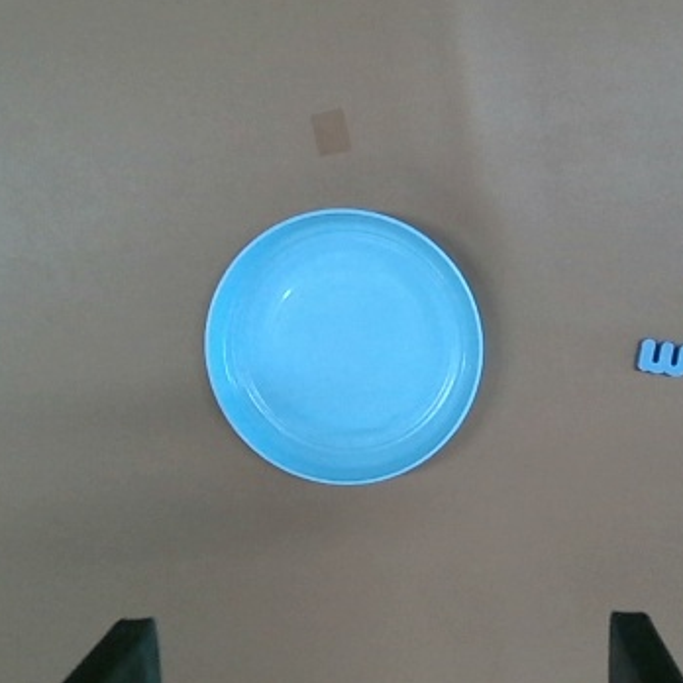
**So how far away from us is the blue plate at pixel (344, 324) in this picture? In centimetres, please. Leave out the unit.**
55.8

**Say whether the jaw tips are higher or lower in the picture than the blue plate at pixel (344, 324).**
lower

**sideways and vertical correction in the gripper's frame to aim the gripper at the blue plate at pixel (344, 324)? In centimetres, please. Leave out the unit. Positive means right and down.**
[-5.7, -4.0]

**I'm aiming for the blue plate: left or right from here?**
left

